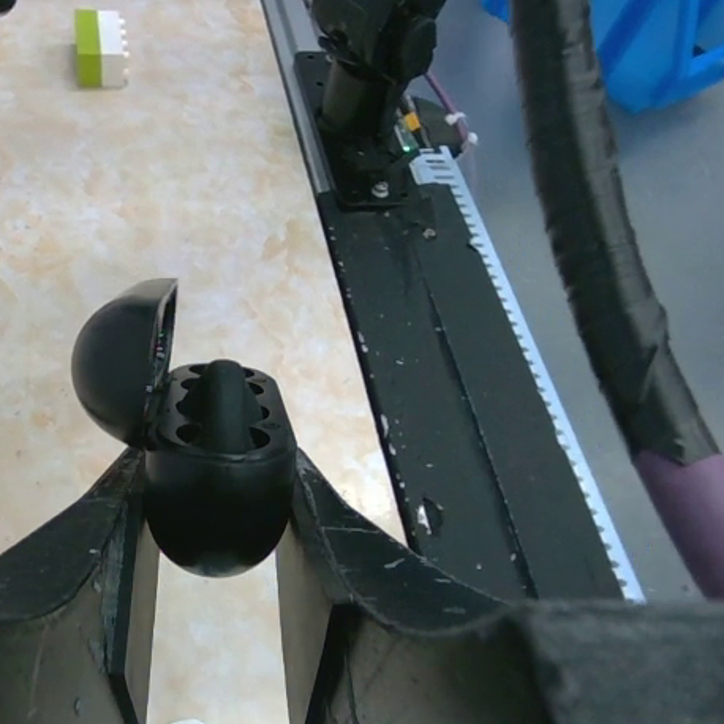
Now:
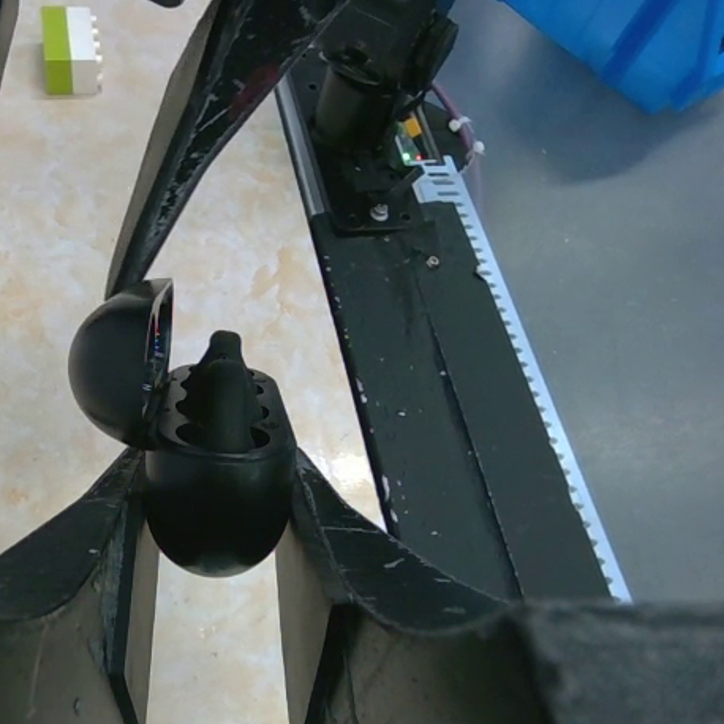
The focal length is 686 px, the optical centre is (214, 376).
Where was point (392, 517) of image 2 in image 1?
[391, 452]
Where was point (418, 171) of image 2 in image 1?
[414, 154]
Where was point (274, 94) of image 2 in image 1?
[284, 90]
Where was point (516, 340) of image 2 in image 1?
[506, 303]
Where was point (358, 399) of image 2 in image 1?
[359, 349]
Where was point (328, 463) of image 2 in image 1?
[331, 402]
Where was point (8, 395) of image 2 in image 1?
[39, 336]
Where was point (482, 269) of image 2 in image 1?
[476, 242]
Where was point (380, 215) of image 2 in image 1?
[380, 192]
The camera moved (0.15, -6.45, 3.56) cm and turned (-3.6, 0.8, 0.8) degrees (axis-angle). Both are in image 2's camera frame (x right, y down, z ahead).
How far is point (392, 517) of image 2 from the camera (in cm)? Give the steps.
In image 1: (391, 452)
Lens distortion: small
With the camera's turn undone = (391, 452) rotated by (3.6, -0.8, -0.8) degrees = (381, 406)
Shift in y = 406 - 517 = -111 px
Pixels from centre = 406 - 376 = 30 px
Depth = (focal length · move down - pixels from centre · move ahead) / shift = (686 · (-6.45) - 30 · 3.56) / (-111) = (-4424.7 - 106.8) / (-111) = -4531.5 / (-111) = 40.8 cm
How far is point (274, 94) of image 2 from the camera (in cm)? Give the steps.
In image 1: (284, 90)
Lens distortion: small
With the camera's turn undone = (284, 90) rotated by (3.6, -0.8, -0.8) degrees = (272, 37)
Shift in y = 37 - 94 = -57 px
Pixels from centre = 37 - 376 = -339 px
Depth = (focal length · move down - pixels from centre · move ahead) / shift = (686 · (-6.45) - (-339) · 3.56) / (-57) = (-4424.7 - (-1206.84)) / (-57) = -3217.86 / (-57) = 56.5 cm
